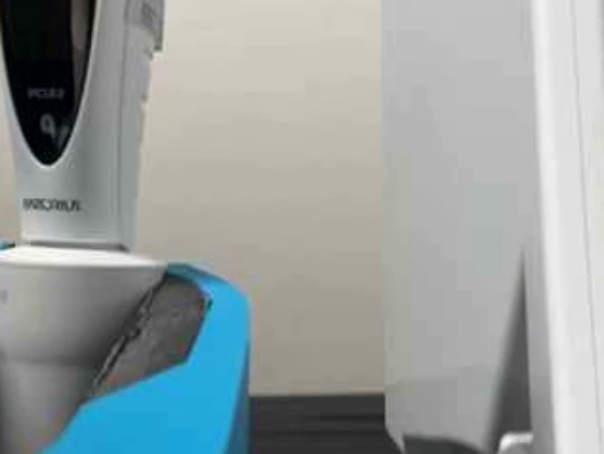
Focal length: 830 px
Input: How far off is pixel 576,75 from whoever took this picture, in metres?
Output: 0.22 metres
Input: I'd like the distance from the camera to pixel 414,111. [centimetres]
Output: 47 centimetres
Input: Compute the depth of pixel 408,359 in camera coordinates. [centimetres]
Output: 50 centimetres
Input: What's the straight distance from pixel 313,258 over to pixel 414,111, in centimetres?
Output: 42 centimetres
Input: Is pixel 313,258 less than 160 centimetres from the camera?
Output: yes
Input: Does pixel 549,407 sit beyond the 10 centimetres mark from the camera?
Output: yes
